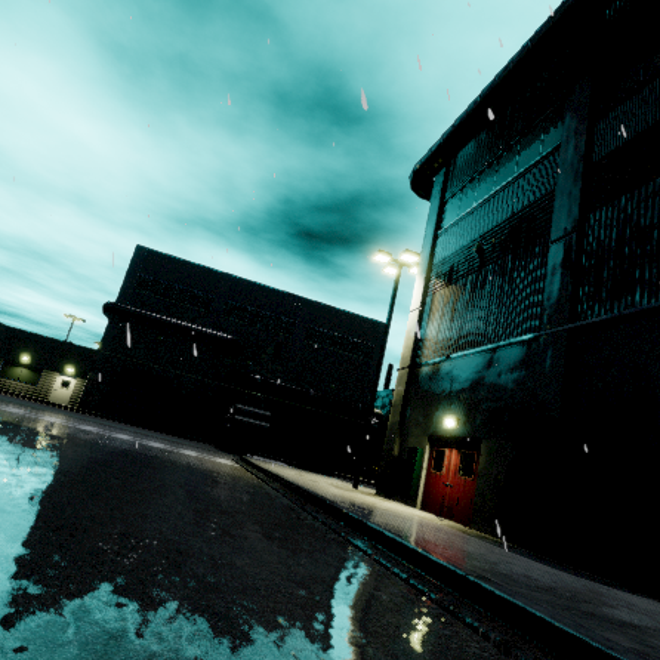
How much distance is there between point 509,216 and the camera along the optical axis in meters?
15.2

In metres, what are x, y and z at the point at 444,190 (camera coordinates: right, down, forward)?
(4.91, -6.06, 20.66)

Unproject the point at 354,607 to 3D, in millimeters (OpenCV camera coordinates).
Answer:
(185, 2201, 3821)

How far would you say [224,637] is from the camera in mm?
2605

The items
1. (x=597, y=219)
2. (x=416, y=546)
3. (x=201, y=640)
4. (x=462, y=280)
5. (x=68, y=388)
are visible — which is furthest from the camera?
(x=68, y=388)

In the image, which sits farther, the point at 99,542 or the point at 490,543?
the point at 490,543

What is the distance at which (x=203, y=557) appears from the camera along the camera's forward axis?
13.5 ft

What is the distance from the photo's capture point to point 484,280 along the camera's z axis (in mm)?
15549

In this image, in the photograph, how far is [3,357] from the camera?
36933 millimetres

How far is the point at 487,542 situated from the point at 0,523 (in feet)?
29.2

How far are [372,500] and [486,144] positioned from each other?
13.7 m

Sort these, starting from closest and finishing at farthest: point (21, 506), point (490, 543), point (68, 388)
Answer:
point (21, 506), point (490, 543), point (68, 388)

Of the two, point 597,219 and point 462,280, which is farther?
point 462,280

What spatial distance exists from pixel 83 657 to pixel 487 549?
7678 millimetres

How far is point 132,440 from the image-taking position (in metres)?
18.2

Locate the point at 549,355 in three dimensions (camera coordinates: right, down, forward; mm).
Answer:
(5114, 595, 11398)

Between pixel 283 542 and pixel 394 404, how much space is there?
13500 millimetres

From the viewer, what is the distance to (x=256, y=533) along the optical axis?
5.82 meters

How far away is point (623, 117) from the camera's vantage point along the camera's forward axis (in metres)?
11.7

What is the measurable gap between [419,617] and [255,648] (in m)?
1.97

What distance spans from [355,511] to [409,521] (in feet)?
4.75

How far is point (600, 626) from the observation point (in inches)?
166

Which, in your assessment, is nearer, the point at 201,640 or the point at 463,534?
the point at 201,640
